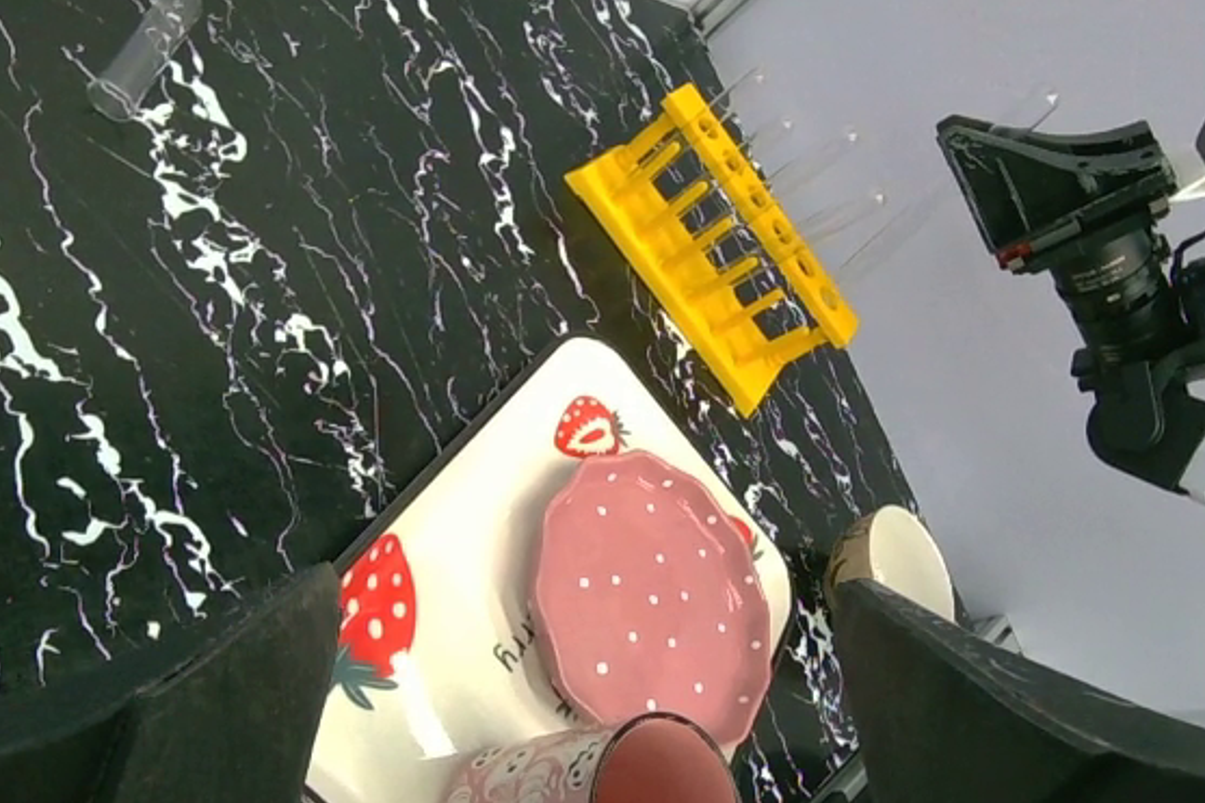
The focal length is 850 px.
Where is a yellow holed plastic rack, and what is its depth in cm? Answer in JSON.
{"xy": [663, 247], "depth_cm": 66.7}
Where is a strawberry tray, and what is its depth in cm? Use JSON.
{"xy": [440, 678], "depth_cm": 42.6}
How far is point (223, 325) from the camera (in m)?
0.417
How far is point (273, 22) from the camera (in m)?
0.505
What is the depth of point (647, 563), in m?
0.538
